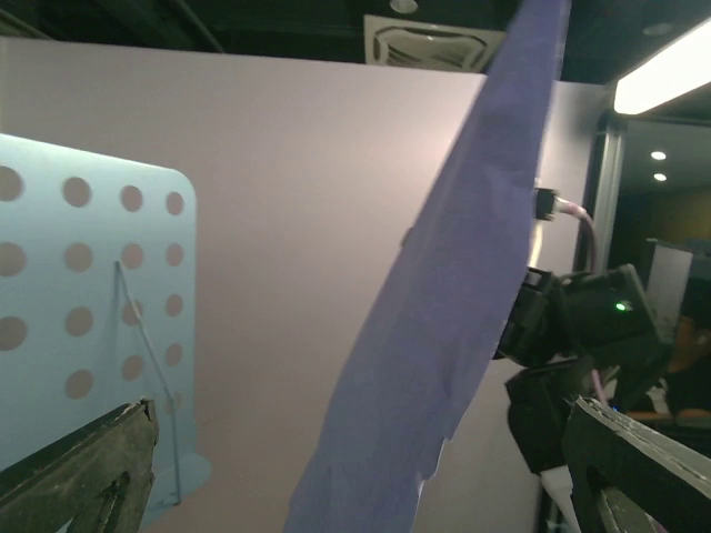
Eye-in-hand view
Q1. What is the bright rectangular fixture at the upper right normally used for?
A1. Lighting a room

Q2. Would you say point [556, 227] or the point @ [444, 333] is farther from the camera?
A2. point [556, 227]

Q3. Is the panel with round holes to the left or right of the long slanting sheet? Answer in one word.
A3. Left

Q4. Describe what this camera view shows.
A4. Two dark gripper fingers reach in from the lower corners, with a long purple-blue sheet of paper or cloth slanting up through the middle. A light-blue panel with rows of round holes stands on the left, and black robotic-looking equipment with a small green light is on the right. Behind them are a pale wall, a dark ceiling with a vent, and a bright light.

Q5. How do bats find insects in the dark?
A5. Many bats make high-pitched calls and listen for the echoes that bounce back.

